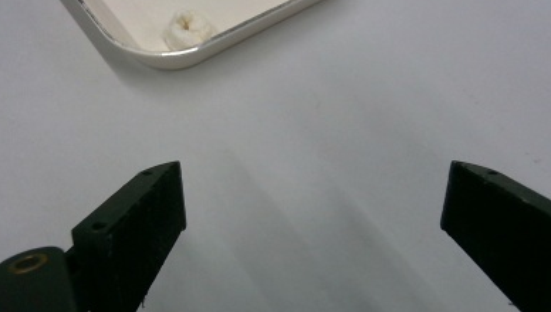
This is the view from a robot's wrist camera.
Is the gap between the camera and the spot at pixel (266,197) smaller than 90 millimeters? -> No.
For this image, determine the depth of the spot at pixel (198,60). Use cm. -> ~14.8 centimeters.
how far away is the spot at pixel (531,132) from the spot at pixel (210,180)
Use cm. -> ~17.2 centimeters.
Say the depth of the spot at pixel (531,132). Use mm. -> ~163 millimeters.
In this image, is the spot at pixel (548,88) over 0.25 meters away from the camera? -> No.
